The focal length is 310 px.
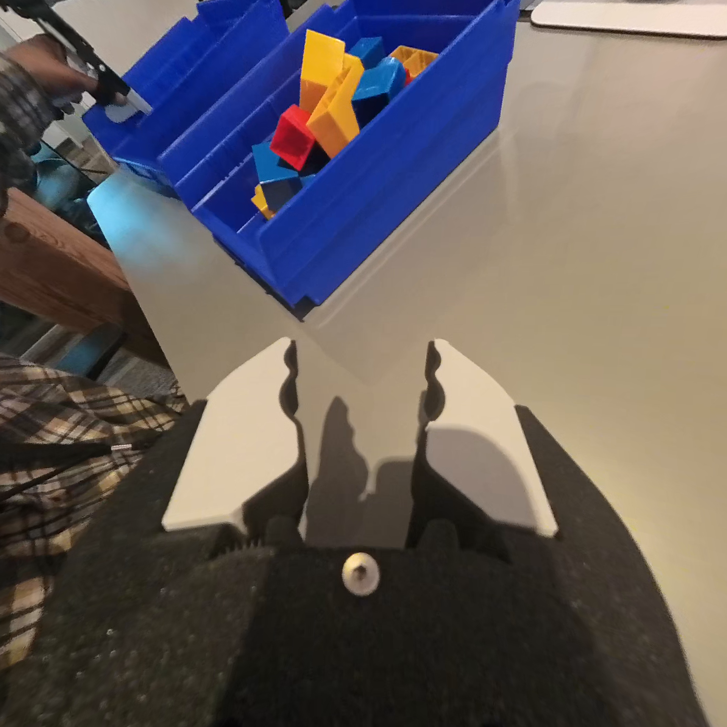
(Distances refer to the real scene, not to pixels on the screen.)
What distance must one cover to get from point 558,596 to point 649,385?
194 mm

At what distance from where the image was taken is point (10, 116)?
0.394 meters

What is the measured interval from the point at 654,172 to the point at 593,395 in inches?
7.52

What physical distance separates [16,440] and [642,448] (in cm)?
46.2

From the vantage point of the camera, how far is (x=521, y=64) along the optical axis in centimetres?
33.8

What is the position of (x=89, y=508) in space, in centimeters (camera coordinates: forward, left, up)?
(26.3, 23.6, -12.5)

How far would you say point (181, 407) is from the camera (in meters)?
0.403

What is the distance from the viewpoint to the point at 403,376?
238 millimetres

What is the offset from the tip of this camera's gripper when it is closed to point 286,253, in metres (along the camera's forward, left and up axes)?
(0.082, 0.057, 0.072)

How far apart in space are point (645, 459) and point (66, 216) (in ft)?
8.852

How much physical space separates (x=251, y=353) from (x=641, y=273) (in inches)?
12.58

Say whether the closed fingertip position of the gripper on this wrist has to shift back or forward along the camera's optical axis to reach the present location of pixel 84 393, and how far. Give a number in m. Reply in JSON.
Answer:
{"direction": "forward", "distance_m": 0.187}

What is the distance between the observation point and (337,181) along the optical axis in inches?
8.48

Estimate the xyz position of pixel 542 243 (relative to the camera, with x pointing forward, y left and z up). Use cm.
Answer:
(24.4, -14.3, 9.6)

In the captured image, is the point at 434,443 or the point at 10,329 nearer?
the point at 434,443

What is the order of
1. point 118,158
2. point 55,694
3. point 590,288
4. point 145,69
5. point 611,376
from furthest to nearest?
point 145,69 > point 118,158 > point 590,288 > point 611,376 > point 55,694

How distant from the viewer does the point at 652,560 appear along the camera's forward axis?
154 millimetres

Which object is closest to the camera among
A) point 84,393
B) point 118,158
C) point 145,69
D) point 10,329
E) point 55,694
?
point 55,694

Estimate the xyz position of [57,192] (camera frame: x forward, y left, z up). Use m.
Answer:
(1.782, 1.786, 0.999)

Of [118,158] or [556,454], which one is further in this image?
[118,158]

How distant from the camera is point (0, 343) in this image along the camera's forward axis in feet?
7.031

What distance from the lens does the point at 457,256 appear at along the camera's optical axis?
0.266 metres

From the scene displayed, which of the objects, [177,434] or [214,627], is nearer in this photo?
[214,627]

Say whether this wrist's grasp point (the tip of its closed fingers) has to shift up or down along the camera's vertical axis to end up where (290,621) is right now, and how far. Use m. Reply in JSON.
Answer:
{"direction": "down", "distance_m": 0.046}

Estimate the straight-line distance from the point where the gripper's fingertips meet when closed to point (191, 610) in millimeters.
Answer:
112

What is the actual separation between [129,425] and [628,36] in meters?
0.653

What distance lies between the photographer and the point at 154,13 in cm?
335.2
